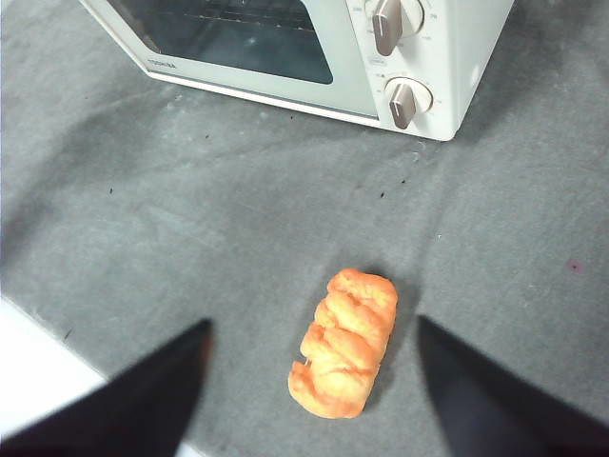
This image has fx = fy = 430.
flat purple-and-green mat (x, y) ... Not in this picture
bread pixel ... (344, 341)
